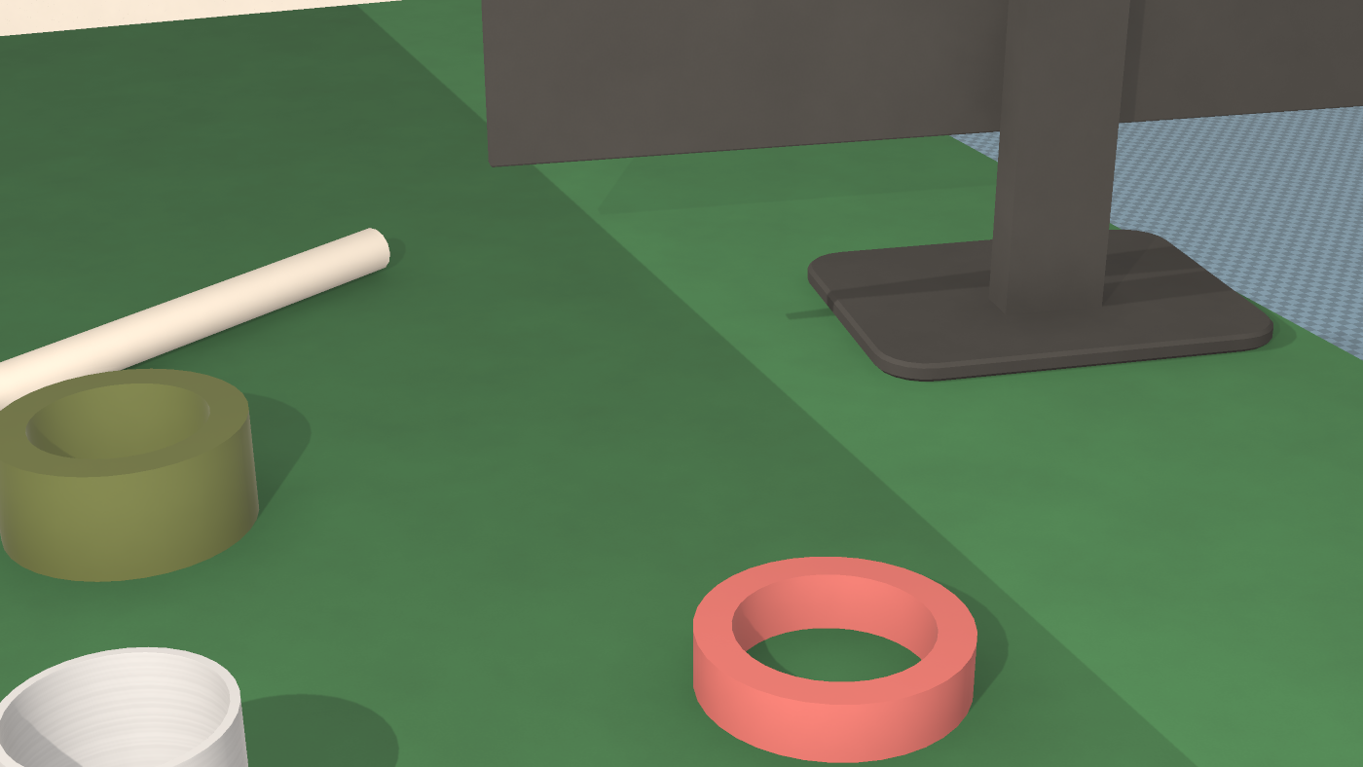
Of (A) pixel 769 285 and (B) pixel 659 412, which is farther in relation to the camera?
(A) pixel 769 285

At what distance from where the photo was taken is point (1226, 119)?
3.912 meters

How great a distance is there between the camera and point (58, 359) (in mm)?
949

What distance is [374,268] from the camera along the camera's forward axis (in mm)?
1105

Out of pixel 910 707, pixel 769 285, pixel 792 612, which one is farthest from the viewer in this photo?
pixel 769 285

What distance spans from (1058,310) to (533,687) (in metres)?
0.435

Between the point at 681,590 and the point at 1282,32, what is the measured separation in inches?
19.08

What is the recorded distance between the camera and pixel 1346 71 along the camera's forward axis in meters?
1.046

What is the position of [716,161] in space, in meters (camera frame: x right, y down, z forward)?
(0.023, -0.151, 1.311)

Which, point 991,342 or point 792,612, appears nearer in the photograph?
point 792,612

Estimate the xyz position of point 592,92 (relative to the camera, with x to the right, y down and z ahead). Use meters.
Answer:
(-0.044, -0.144, 0.957)

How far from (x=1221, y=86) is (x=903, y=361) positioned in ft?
0.781

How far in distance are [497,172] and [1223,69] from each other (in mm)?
488

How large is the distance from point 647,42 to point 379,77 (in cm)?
60.4

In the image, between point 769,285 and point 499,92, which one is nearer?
point 499,92

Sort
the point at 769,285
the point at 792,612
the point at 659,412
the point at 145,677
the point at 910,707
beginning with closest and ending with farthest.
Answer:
1. the point at 145,677
2. the point at 910,707
3. the point at 792,612
4. the point at 659,412
5. the point at 769,285

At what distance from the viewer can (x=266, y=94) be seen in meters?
1.466

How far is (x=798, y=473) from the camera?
88.1cm

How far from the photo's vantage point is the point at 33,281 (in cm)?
110.6

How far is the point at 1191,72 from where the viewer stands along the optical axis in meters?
1.026

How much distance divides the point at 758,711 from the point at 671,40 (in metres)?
0.399

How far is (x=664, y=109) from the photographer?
96.9 cm

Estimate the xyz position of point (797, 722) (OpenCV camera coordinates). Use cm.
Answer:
(4.0, 11.8, 67.2)
